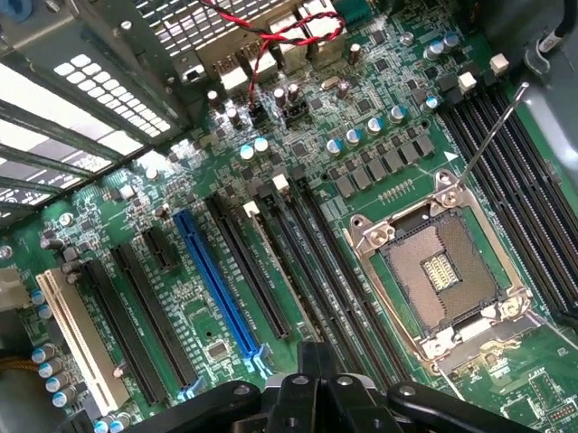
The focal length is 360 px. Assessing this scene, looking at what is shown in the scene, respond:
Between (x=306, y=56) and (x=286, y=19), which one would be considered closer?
(x=286, y=19)

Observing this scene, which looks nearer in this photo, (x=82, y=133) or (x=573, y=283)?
(x=82, y=133)

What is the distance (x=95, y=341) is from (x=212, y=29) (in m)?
0.18

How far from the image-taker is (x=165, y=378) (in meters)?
0.20

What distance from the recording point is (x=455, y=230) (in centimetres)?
20.3

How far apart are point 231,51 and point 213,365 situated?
177 millimetres

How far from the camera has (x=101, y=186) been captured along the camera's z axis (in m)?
0.21

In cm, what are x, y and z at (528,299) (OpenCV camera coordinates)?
(13.6, 4.7, 20.0)

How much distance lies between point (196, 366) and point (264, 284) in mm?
63

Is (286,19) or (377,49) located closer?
(286,19)

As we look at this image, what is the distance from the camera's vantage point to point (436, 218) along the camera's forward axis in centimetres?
20.3

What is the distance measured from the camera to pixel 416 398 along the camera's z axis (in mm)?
90

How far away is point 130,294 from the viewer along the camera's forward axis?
205mm

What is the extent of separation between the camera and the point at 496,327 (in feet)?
0.63

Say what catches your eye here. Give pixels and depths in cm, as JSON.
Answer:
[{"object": "open CPU socket", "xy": [440, 272], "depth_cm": 20.4}]

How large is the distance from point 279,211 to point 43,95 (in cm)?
11.9

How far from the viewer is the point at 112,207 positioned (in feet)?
0.69

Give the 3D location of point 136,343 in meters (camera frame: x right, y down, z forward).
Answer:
(-0.088, 0.073, 0.202)
